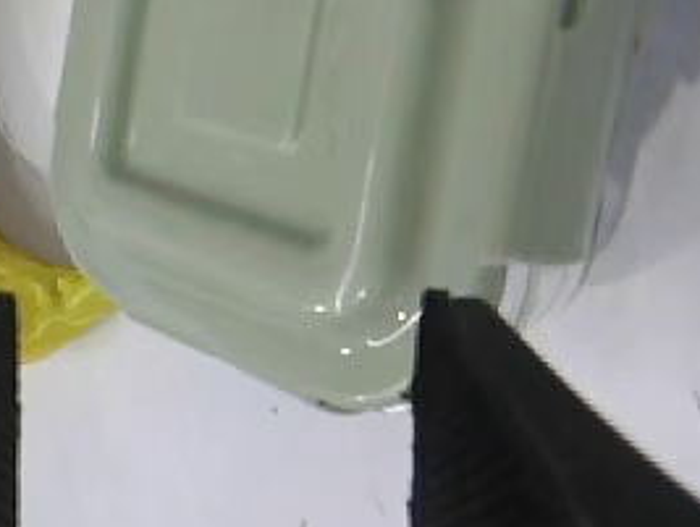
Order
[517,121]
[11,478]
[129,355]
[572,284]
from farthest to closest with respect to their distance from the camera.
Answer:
[129,355] → [572,284] → [517,121] → [11,478]

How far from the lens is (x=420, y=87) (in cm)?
18.1

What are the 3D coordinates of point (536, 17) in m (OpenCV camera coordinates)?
(0.025, -0.033, 0.174)

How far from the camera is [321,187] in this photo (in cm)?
19.4

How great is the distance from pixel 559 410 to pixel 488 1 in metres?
0.091

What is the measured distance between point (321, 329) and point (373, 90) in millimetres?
37

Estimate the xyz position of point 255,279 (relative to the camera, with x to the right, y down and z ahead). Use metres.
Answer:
(-0.015, 0.003, 0.202)

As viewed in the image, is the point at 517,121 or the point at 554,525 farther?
the point at 517,121

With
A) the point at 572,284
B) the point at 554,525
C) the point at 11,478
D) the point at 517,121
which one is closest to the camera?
the point at 554,525

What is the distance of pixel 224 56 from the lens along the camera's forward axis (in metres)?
0.206

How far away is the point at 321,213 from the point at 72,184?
0.193 feet

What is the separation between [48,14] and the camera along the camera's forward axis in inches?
12.90

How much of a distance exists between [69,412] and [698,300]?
17.0cm

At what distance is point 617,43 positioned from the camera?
0.184 m

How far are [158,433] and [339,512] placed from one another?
5.6 cm

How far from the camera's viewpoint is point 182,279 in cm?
21.3

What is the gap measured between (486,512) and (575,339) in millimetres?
143

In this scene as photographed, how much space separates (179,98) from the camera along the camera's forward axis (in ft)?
0.698

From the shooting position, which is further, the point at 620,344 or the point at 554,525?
the point at 620,344

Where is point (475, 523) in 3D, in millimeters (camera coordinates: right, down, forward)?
(9, 19, 102)

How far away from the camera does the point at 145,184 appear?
0.218 metres

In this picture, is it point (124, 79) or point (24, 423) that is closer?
point (124, 79)

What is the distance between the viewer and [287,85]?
0.198 m
